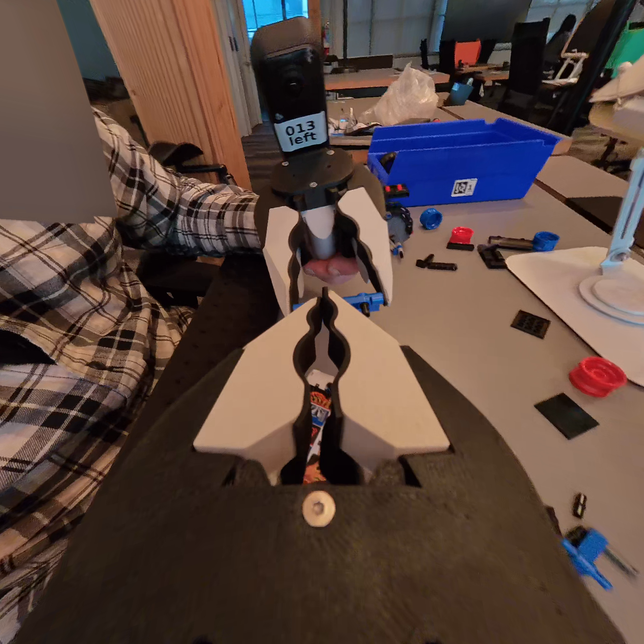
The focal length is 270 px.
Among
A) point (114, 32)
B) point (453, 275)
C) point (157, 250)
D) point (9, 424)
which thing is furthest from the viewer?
point (114, 32)

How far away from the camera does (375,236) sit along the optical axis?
18.6 cm

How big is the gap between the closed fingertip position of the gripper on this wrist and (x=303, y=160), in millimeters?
149

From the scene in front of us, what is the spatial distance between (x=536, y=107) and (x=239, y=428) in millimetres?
3106

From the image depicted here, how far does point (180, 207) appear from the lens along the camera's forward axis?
38.5 cm

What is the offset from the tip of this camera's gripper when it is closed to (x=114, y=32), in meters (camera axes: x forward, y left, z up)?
(0.368, 0.401, 0.544)

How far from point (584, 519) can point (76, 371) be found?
36.8cm

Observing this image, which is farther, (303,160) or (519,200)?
(519,200)

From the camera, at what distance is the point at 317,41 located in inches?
6.42

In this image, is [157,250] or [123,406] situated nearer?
[123,406]

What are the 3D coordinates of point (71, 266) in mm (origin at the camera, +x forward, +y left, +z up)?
(226, 210, 46)

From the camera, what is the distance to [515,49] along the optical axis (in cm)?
200.4

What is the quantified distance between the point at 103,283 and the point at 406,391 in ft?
1.06

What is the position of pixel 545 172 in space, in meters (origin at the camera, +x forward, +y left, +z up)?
(0.623, -0.515, 0.344)

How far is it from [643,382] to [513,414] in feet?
0.41

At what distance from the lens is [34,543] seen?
20.3 cm

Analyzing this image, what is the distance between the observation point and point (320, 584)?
0.04 meters

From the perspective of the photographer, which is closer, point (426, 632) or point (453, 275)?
point (426, 632)

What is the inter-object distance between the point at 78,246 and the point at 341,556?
0.31 metres

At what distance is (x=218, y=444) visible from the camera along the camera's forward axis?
6.4 cm

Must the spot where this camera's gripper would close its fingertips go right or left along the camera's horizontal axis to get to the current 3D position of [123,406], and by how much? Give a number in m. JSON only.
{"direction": "left", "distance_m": 0.180}

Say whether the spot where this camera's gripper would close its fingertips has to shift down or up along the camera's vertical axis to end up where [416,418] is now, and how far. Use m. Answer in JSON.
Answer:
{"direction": "down", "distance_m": 0.040}

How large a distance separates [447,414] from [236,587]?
5.8 cm

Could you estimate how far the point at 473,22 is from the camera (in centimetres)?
449.3

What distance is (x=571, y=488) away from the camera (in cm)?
19.1

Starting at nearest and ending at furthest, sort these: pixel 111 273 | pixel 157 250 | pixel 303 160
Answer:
pixel 303 160
pixel 111 273
pixel 157 250

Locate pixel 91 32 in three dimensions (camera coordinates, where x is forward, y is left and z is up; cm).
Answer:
(242.8, 207.5, 260.3)
